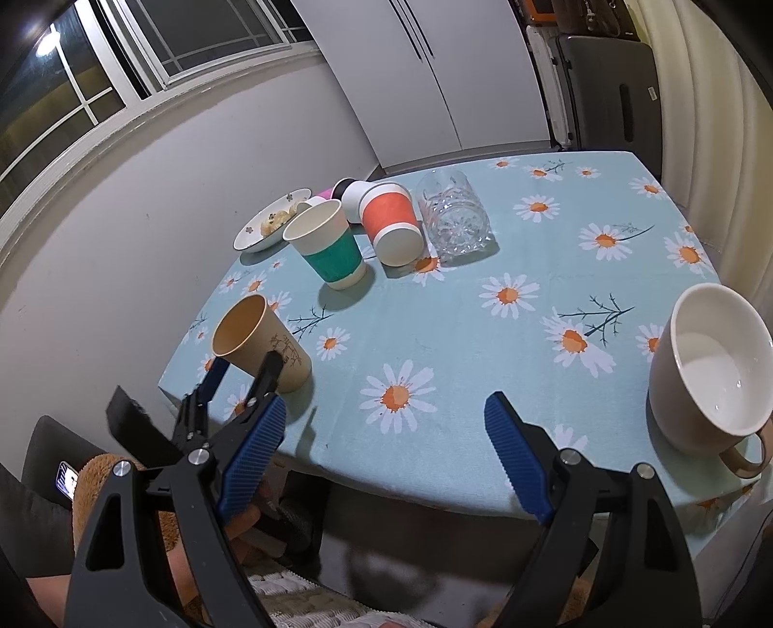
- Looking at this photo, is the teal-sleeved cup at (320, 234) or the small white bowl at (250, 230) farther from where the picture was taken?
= small white bowl
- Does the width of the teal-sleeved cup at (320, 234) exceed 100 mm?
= No.
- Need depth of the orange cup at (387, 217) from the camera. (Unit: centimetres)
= 31.4
